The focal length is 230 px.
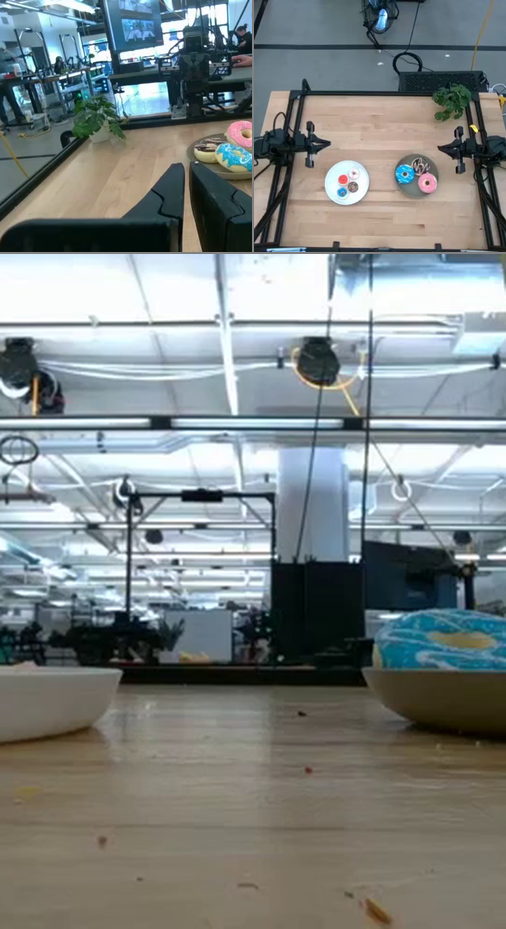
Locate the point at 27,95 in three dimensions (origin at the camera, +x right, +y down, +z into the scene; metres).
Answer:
(-1.502, -0.473, 3.804)

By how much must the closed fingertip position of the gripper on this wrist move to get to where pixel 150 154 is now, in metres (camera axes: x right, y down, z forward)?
(0.033, 0.048, 0.434)

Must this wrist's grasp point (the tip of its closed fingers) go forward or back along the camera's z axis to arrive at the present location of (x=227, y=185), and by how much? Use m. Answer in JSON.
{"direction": "back", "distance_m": 0.033}

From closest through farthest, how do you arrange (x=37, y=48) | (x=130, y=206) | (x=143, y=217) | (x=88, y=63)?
(x=143, y=217) → (x=130, y=206) → (x=37, y=48) → (x=88, y=63)

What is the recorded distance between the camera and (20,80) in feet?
11.41

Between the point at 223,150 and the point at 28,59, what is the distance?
3785 millimetres

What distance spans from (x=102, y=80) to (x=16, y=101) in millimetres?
1409

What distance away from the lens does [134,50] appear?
48.45 inches

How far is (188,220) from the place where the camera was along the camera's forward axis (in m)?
0.31

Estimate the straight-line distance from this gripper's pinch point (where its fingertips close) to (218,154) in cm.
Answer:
32.9

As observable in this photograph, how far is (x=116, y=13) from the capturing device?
3.624 feet

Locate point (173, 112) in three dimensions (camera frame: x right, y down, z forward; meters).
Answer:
(0.165, -0.047, 0.762)

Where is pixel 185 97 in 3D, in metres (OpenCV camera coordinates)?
(0.191, -0.091, 0.705)

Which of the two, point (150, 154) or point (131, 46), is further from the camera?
point (131, 46)

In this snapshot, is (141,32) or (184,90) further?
(141,32)

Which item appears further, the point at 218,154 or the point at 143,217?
the point at 218,154

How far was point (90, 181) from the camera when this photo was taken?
479 mm

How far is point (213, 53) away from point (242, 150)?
0.27 m

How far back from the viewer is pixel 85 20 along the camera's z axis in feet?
14.91

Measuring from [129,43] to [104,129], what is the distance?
2.296 ft

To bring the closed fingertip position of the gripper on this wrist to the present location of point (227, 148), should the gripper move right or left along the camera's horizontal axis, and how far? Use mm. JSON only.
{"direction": "right", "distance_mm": 159}

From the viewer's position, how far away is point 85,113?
0.66 metres

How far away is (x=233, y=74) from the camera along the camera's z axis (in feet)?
3.57

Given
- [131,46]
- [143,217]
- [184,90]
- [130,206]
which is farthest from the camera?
[131,46]

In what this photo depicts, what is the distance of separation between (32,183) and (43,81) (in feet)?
10.49

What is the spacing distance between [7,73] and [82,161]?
3495mm

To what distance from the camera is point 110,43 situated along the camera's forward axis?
3.675 ft
